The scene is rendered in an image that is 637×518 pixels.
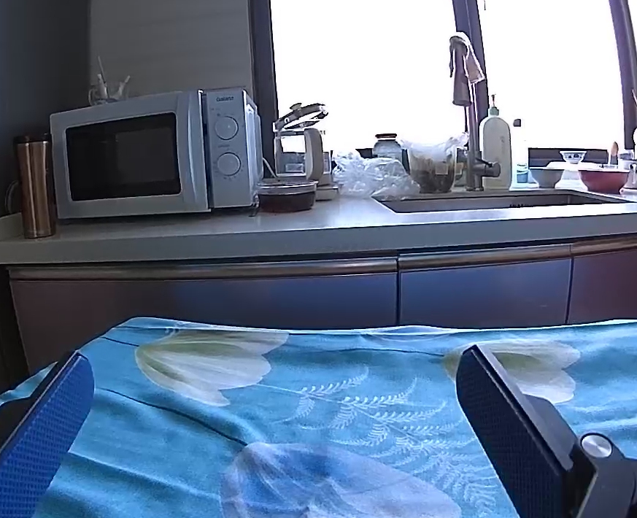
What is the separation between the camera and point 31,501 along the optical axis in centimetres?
6.8

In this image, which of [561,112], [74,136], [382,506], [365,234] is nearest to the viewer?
[382,506]

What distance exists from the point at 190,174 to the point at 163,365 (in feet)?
1.638

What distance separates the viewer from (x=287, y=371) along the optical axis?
416 mm

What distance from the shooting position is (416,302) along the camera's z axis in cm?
73.2

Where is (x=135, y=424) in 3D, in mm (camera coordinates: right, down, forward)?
(-143, 135, 321)

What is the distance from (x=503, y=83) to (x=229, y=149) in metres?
0.995

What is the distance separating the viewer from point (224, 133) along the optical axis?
2.832 feet

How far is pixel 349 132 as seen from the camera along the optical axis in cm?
129.6

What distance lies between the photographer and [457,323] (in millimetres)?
742

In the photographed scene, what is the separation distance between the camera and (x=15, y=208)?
30.92 inches

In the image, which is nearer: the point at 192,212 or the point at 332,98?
the point at 192,212

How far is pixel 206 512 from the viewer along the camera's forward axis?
0.235 meters

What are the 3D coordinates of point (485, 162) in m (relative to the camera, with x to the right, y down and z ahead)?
(0.466, -0.259, 1.161)

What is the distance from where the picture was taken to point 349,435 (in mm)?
316

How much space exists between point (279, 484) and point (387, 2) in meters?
1.396

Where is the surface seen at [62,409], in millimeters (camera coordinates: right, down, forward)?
(-58, 36, 88)

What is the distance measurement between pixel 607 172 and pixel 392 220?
80.6 centimetres

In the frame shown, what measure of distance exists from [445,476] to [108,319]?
65.0cm

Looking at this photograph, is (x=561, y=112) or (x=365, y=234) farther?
(x=561, y=112)

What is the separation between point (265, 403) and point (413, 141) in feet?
3.187

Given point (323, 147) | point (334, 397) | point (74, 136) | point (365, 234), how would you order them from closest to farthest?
point (334, 397)
point (365, 234)
point (74, 136)
point (323, 147)

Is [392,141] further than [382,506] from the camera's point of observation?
Yes
